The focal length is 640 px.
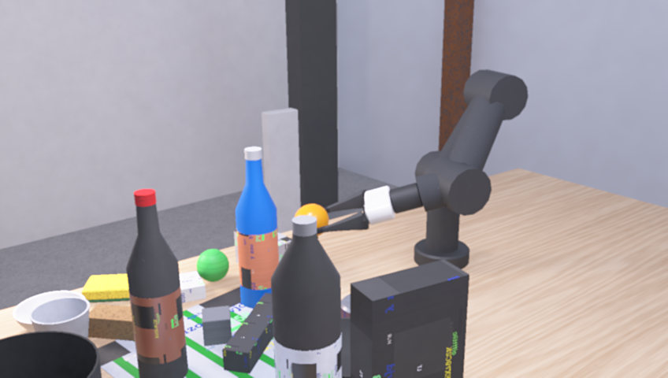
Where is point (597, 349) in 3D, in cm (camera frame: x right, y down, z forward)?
(43.8, 26.7, 107.0)

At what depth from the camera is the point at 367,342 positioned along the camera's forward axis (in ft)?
2.739

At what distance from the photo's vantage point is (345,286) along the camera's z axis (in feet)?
4.264

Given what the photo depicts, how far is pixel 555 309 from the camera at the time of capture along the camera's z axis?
119.8cm

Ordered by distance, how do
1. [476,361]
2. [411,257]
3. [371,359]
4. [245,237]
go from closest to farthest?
[371,359] → [476,361] → [245,237] → [411,257]

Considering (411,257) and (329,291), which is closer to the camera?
(329,291)

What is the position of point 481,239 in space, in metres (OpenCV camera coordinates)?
(0.349, 0.120, 1.522)

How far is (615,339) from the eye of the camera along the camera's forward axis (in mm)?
1100

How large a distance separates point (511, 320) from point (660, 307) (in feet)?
0.957

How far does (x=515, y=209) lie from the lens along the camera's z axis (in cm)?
172.0

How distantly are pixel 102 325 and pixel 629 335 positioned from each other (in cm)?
91.0

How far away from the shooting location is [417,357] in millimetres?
869

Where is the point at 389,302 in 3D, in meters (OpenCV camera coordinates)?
(0.071, 0.145, 0.819)

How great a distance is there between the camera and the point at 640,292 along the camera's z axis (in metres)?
1.260

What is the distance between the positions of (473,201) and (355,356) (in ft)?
1.449

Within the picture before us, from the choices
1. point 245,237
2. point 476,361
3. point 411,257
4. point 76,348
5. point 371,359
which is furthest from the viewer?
point 411,257

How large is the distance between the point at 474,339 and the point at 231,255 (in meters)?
0.596

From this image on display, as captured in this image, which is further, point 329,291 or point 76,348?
point 76,348

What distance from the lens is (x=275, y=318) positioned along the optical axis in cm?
80.2

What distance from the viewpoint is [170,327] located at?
96.2 cm

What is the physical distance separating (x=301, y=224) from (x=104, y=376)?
0.476 metres

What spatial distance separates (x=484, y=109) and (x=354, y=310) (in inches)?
23.21

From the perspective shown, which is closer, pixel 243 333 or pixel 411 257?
pixel 243 333
